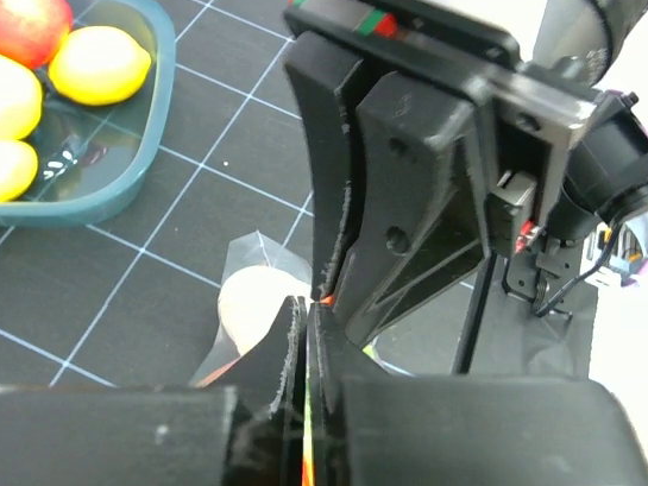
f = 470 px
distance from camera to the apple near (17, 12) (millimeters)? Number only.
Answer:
377
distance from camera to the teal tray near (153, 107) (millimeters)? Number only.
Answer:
381
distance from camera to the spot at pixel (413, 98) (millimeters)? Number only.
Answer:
99
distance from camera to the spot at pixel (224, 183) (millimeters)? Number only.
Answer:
450
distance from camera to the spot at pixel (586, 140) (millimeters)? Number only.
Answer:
374
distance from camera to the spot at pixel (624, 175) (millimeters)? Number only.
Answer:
357
